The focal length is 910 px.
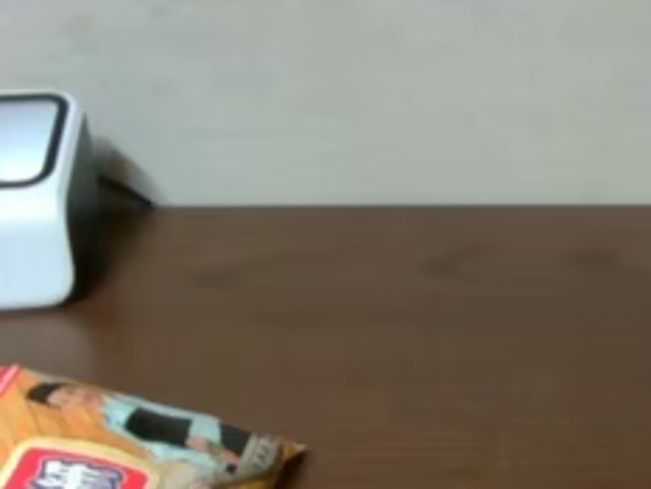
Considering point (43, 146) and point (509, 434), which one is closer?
point (509, 434)

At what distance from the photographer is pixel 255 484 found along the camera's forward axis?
1.071 feet

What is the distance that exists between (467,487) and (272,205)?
0.315 meters

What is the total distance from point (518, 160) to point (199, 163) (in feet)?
0.686

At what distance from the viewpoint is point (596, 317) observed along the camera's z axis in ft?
1.500

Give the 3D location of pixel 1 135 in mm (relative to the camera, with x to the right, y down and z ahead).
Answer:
(-176, -58, 540)

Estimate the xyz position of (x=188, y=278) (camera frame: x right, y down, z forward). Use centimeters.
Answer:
(-7.6, 2.0, 53.3)

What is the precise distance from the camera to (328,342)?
45.9 cm

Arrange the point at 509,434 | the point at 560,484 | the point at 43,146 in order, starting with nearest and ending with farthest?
1. the point at 560,484
2. the point at 509,434
3. the point at 43,146

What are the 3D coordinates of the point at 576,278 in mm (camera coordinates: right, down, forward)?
(141, 18, 497)

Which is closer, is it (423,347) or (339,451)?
(339,451)

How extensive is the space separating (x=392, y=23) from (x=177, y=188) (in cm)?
18.1

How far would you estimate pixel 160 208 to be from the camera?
2.067ft

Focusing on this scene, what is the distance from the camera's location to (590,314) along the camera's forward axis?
0.461 m

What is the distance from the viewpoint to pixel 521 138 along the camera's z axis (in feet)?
1.926

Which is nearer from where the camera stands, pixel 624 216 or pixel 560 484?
pixel 560 484

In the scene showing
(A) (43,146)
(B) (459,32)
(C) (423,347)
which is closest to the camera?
(C) (423,347)

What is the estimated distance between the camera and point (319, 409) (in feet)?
1.332

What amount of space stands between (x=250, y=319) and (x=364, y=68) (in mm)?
190

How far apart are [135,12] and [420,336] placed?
0.911 feet

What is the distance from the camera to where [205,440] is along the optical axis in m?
0.325

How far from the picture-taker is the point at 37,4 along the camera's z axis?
0.592 m

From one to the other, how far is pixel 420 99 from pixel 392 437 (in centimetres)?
26.9
